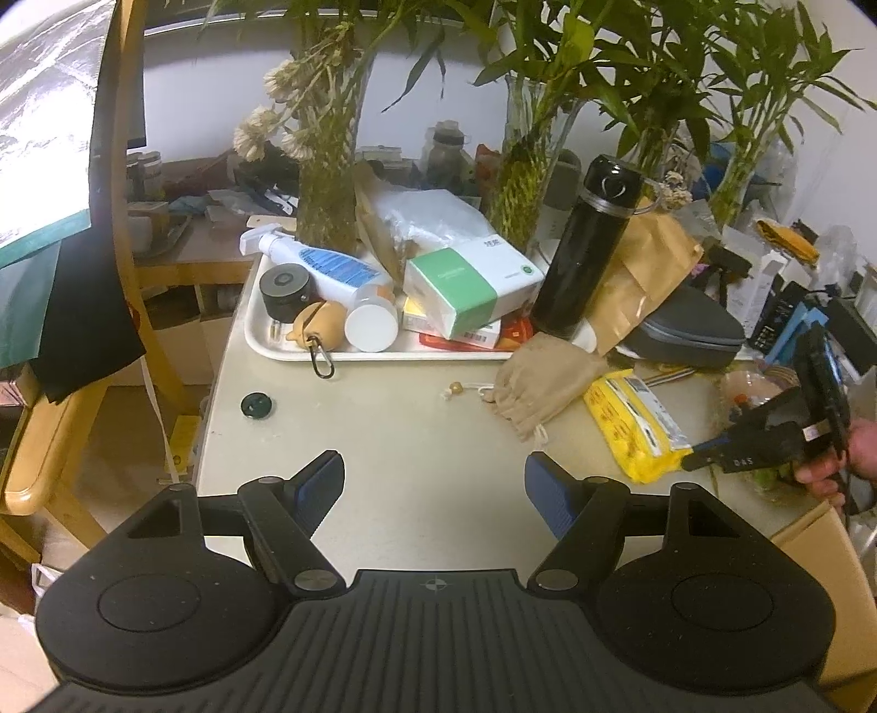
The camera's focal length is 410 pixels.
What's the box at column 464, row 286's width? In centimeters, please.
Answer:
roughly 9.3 centimetres
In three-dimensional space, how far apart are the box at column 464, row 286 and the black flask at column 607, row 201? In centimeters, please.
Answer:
It comes to 17.4 centimetres.
